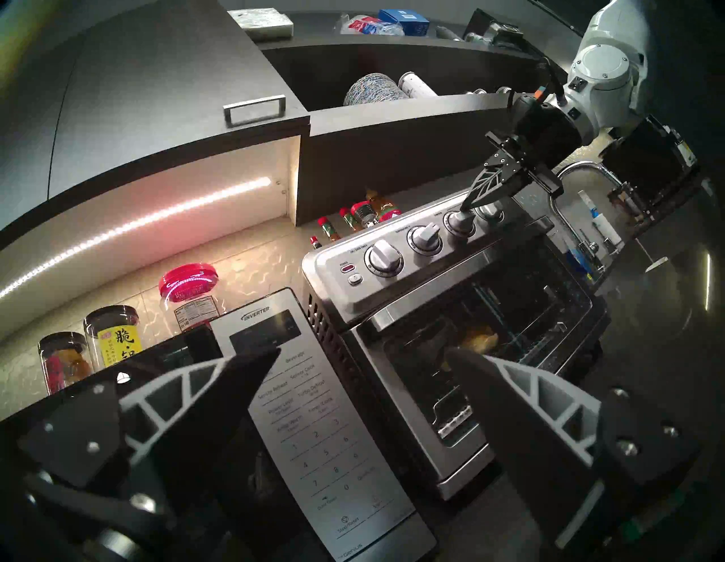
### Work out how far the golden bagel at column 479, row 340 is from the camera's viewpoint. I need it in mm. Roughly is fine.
roughly 376mm

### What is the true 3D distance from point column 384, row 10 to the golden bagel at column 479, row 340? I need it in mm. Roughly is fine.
roughly 1344mm

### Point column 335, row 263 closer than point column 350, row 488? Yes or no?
no

